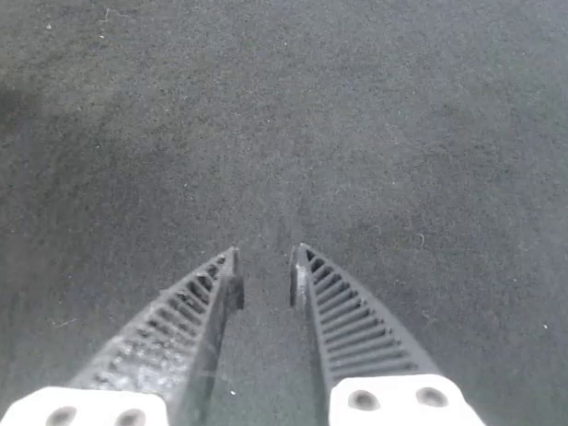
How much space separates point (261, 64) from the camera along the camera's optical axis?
20.3 centimetres

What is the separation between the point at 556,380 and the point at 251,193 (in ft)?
0.452

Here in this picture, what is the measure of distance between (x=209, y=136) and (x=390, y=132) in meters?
0.083

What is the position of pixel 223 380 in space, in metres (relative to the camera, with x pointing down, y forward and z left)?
(0.063, 0.159, 0.023)

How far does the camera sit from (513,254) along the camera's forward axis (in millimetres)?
175

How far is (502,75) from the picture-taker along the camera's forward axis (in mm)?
202

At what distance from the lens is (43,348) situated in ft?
0.528

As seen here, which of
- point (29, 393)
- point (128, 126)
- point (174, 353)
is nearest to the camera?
point (174, 353)

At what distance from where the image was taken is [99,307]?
166 mm

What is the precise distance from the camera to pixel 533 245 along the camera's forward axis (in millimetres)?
176

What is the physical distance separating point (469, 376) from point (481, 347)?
0.040ft

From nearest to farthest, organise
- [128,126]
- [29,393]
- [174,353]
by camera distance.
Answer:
1. [174,353]
2. [29,393]
3. [128,126]

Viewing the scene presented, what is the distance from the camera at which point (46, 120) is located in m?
0.192

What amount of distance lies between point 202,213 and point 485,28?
0.167m

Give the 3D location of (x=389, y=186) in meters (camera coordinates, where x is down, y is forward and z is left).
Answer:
(-0.012, 0.183, -0.046)

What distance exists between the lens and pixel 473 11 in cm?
21.3

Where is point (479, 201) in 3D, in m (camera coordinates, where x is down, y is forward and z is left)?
(-0.005, 0.182, -0.083)

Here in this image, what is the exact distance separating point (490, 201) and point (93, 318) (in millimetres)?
171

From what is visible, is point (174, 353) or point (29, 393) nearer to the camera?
point (174, 353)

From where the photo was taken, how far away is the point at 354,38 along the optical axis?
0.208m

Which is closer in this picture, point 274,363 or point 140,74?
point 274,363

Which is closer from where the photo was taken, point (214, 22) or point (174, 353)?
point (174, 353)

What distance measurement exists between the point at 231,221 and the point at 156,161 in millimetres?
45
